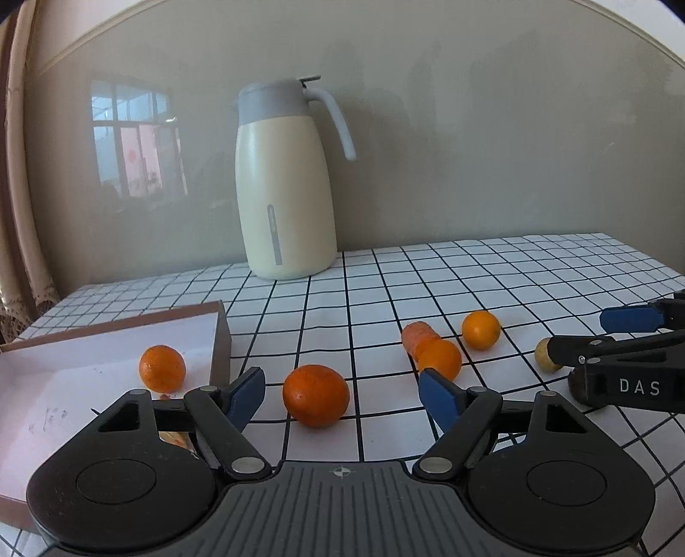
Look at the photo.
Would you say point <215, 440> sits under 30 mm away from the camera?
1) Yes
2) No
2) No
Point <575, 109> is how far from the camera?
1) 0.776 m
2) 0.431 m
2) 0.431 m
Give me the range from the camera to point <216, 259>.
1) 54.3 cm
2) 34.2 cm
1) 54.3 cm
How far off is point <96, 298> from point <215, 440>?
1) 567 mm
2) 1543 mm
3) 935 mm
1) 567 mm
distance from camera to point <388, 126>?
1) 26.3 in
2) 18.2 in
2) 18.2 in
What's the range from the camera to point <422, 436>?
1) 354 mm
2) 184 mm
2) 184 mm
